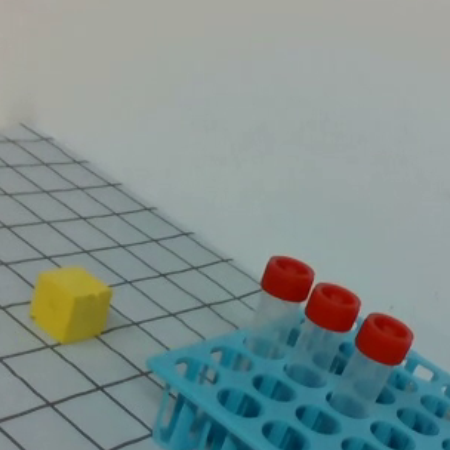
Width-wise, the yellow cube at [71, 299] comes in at 2 inches.
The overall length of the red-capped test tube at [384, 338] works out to 2 inches.
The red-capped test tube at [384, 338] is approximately 1 inch in width.
